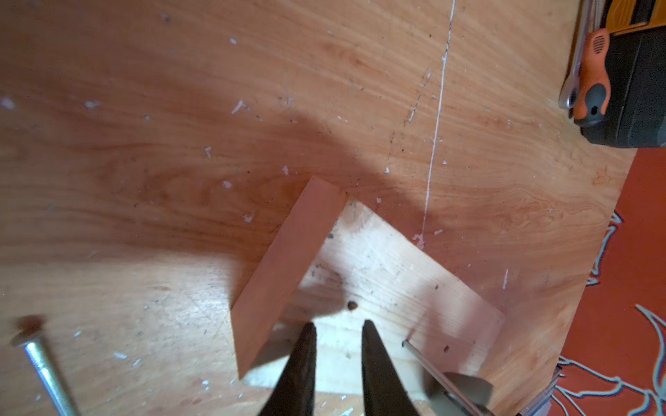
Operator: Would the orange-handled screwdriver seen at [590, 107] remain out ahead of the end effector after it moves 28 centimetres forward? Answer yes or no.
Robot: No
Operator: How much farther forward along the tool axis is the wood block seen at [368, 276] than the fingertips (centimeters)?
Robot: 1.7 centimetres
Operator: Sideways distance, fingertips to the orange-handled screwdriver seen at [590, 107] (centimeters)?
Robot: 26.3 centimetres to the right
Operator: What lateral offset do the fingertips have to make up to be aligned with the wood block seen at [368, 276] (centimeters)?
Robot: 1.4 centimetres to the right
Operator: For the gripper to line up with the wood block seen at [368, 276], what vertical move in the gripper's own frame is needed (centimeters)?
Robot: 1.2 centimetres up
